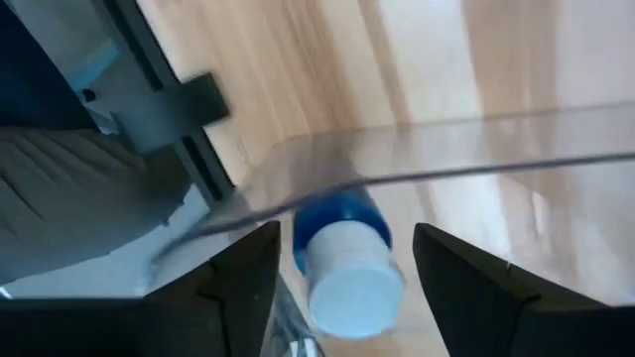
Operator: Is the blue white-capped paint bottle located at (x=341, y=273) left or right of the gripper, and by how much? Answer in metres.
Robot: left 0.005
